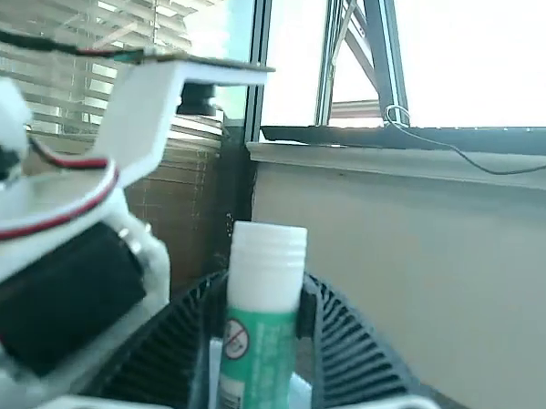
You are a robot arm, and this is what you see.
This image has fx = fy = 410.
### Which is the far one, pixel (326, 196) or pixel (486, 345)? Answer in a sentence.
Pixel (326, 196) is further away.

### Let me check the distance from pixel (326, 196) to pixel (508, 232). Tell me briefly.
Estimated: 24.3 centimetres.

### I'd like the distance from the camera to pixel (522, 71). Answer in a sentence.
It's 47.3 centimetres away.

### Pixel (333, 241) or pixel (206, 41): which one is nearer the camera? Tell me briefly.
Going with pixel (333, 241).

### Estimate the depth separation of pixel (508, 232) relative to pixel (351, 342). Tell me briefly.
By about 32.0 centimetres.

